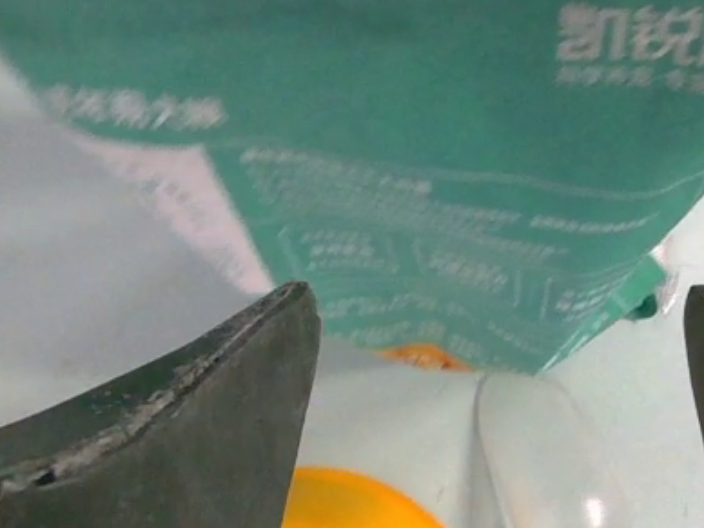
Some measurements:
Seen from the camera, the scoop at (556, 479) lies at a depth of 16.0 inches.
Point (198, 478) has a depth from the camera of 4.0 inches.
Point (488, 68) is at a depth of 6.1 inches.
A straight line from the scoop at (556, 479) to the pouch at (456, 80) would be 11.9 inches long.
In the comparison between the pouch at (456, 80) and point (561, 380), the closer to the camera is the pouch at (456, 80).
The nearer to the camera, of point (136, 298) and point (254, 127), is point (254, 127).
